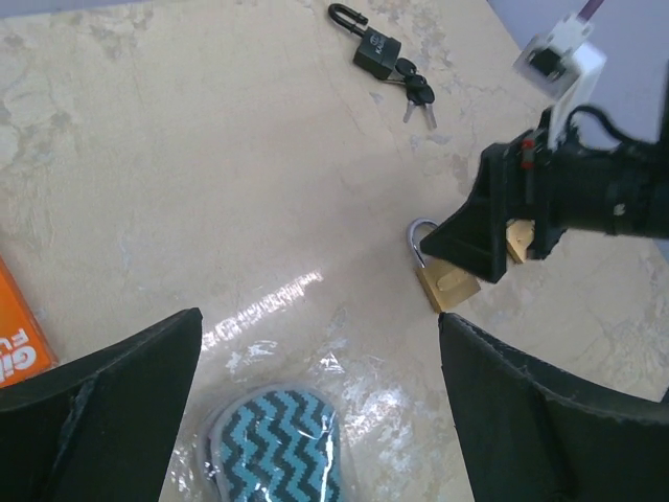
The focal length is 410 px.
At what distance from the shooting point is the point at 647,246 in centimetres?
63.0

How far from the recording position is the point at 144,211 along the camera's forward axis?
0.340 metres

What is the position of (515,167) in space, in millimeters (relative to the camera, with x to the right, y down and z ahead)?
(115, -57, 267)

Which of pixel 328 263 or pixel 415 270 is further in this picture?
pixel 415 270

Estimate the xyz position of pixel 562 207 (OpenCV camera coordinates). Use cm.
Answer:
(15.3, -3.2, 28.0)

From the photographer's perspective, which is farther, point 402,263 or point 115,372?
point 402,263

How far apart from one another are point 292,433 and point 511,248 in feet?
1.135

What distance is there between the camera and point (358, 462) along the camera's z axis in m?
0.345

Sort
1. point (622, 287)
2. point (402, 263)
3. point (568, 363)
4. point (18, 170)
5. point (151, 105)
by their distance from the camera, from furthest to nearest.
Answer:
point (622, 287), point (568, 363), point (402, 263), point (151, 105), point (18, 170)

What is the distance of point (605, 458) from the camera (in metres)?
0.056

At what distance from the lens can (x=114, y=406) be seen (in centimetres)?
9.1

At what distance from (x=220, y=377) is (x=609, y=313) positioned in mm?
507

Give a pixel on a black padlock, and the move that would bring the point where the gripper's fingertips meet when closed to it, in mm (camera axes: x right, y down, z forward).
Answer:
(376, 50), offset (51, -266, 333)

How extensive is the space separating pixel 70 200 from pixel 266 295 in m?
0.173

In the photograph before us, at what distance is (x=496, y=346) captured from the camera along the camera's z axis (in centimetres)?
10.6

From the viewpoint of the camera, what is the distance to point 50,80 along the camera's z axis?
0.343m

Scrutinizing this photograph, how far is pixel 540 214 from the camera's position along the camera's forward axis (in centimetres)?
28.4

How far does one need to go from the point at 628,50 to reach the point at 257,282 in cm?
65.1
